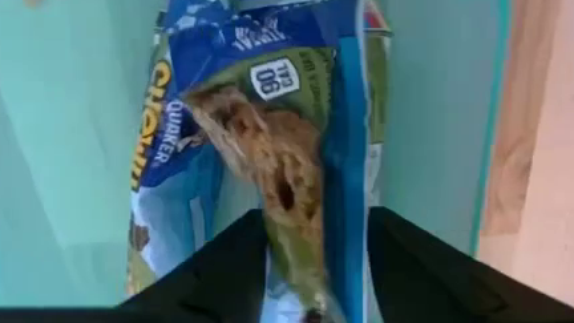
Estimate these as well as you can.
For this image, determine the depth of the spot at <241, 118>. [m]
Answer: 0.094 m, roughly.
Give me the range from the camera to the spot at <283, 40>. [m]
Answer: The spot at <283, 40> sits about 0.097 m away.
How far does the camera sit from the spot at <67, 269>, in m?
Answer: Maybe 0.179 m.
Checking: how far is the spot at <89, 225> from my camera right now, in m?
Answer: 0.169 m or so.
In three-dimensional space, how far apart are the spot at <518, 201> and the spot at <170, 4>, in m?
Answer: 0.136 m
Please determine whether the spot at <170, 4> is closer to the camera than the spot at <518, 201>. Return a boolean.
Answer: True
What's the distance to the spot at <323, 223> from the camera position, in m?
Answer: Its depth is about 0.100 m.
